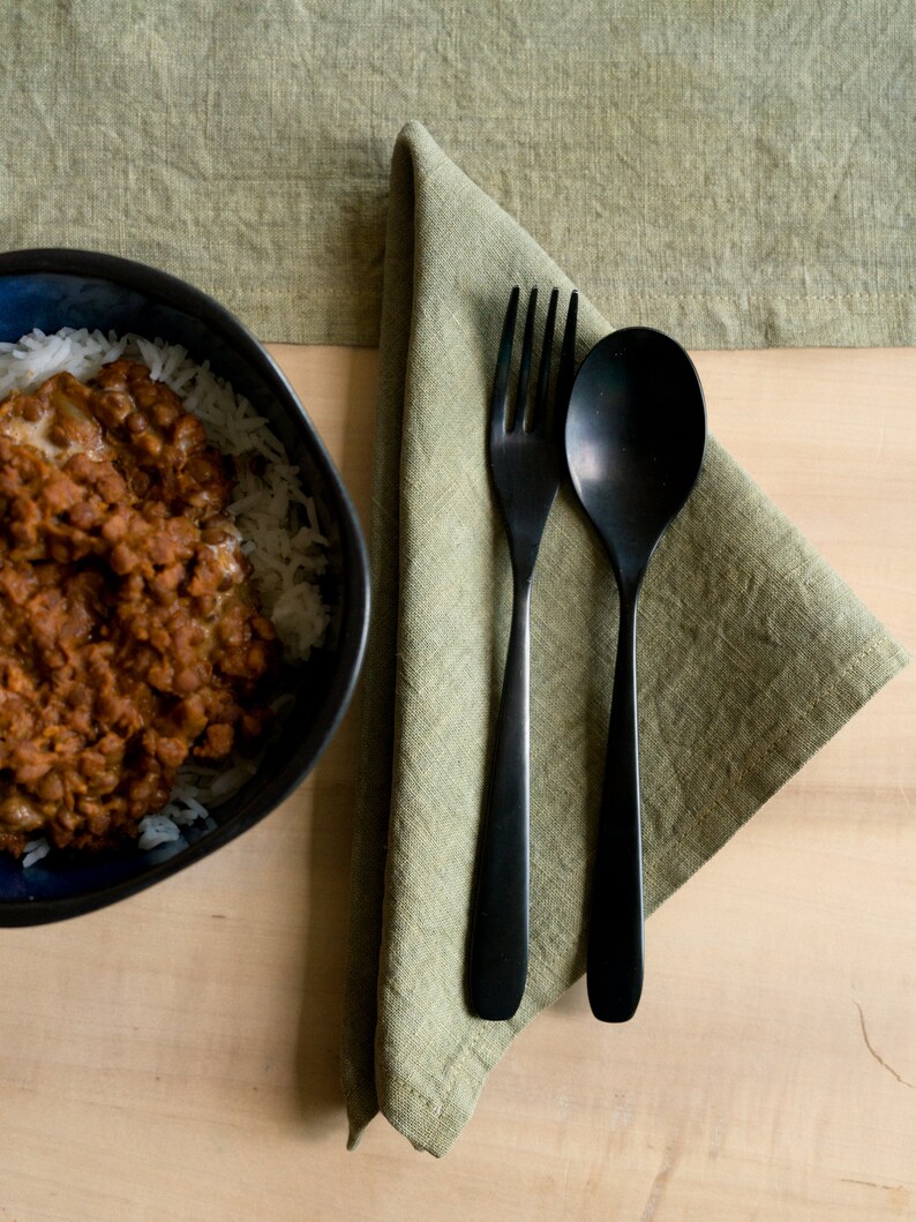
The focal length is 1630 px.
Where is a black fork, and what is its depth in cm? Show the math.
Pixel: (523, 532)
Edges: (494, 1016), (533, 292)
Span in pixels = √((533 - 494)² + (1016 - 292)²) = 725 px
True span ≈ 20.1 cm
Distance from the camera = focal length · true span / span in pixels = 1630 · 20.1 / 725 = 45.2 cm
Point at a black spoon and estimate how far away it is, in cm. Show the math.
Pixel: (629, 522)
Edges: (609, 1020), (639, 327)
Span in pixels = √((639 - 609)² + (1020 - 327)²) = 694 px
True span ≈ 19.5 cm
Distance from the camera = focal length · true span / span in pixels = 1630 · 19.5 / 694 = 45.8 cm
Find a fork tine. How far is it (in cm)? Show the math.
Pixel: (565, 370)
Edges: (563, 459), (575, 290)
Span in pixels = √((575 - 563)² + (459 - 290)²) = 169 px
True span ≈ 4.8 cm
Distance from the camera = focal length · true span / span in pixels = 1630 · 4.8 / 169 = 46.3 cm
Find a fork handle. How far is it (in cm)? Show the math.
Pixel: (505, 837)
Edges: (495, 1017), (524, 580)
Span in pixels = √((524 - 495)² + (1017 - 580)²) = 438 px
True span ≈ 12.0 cm
Distance from the camera = focal length · true span / span in pixels = 1630 · 12.0 / 438 = 44.7 cm
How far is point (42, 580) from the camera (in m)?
0.436
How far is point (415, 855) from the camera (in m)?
0.444
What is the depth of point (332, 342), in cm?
48.1
